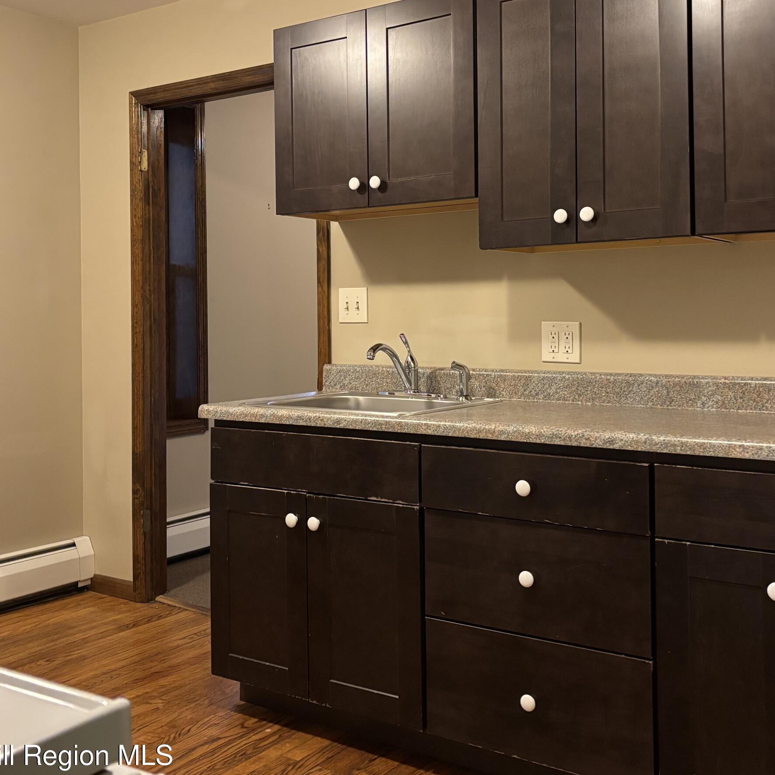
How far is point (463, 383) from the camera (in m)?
3.032
